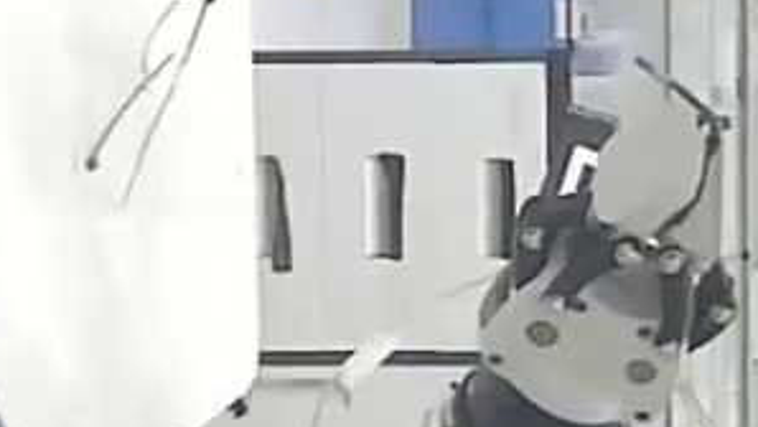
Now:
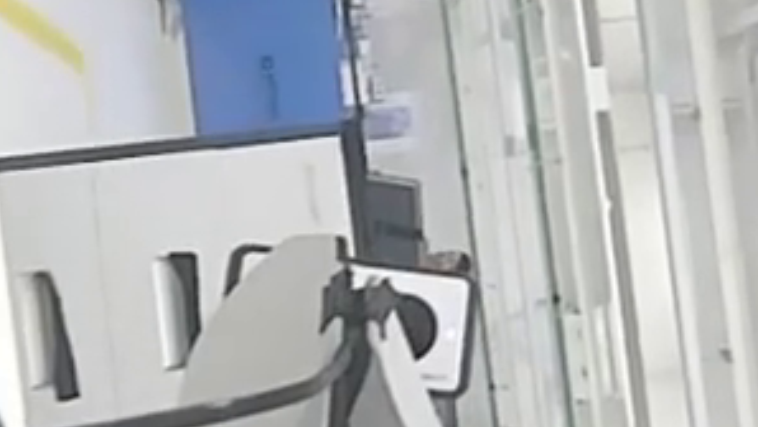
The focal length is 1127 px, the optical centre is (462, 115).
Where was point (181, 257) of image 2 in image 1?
[392, 159]
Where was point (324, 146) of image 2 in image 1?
[531, 73]
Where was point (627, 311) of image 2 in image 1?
out of view
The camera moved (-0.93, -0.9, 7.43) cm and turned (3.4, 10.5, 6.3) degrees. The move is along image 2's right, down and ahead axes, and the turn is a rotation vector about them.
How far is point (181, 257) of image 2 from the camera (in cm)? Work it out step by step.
Match in image 1: (392, 159)
Lens distortion: small
Corrected for the turn = (392, 159) rotated by (-3.4, -10.5, -6.3) degrees = (189, 248)
Parallax in y = 248 - 257 = -9 px, too small to triangulate
Estimated depth: about 104.9 cm
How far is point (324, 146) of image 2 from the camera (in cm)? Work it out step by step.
Match in image 1: (531, 73)
Lens distortion: small
Corrected for the turn = (531, 73) rotated by (-3.4, -10.5, -6.3) degrees = (323, 144)
Parallax in y = 144 - 146 = -2 px, too small to triangulate
Estimated depth: about 106.4 cm
